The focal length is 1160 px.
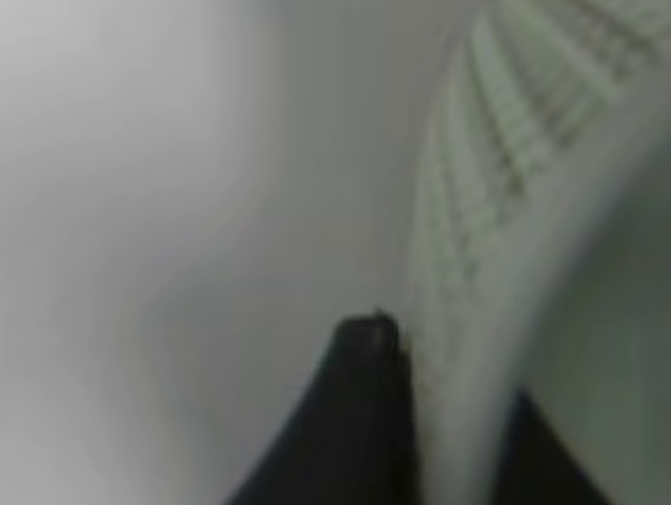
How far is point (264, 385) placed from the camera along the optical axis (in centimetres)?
18.6

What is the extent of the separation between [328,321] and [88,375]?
1.45 inches

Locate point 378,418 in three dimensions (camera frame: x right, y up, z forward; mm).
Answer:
(4, -13, 98)

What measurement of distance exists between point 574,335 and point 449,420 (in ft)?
0.25

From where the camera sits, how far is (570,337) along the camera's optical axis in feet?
0.56

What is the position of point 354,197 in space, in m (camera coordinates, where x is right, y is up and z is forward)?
(0.003, 0.008, 0.174)

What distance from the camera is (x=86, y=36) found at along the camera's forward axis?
15.8 cm

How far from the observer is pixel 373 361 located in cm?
10.8

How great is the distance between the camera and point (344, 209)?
174mm

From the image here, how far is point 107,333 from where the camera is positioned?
0.588 feet

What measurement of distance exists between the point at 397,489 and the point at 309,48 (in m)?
0.08

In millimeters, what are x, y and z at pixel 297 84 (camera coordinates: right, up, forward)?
(-5, 24, 165)

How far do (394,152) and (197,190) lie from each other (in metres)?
0.03

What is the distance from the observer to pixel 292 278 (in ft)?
0.59

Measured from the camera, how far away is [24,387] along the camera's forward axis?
0.596 feet

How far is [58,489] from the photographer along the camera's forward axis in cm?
19.1

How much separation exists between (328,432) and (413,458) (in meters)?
0.02

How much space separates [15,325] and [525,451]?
0.10 m
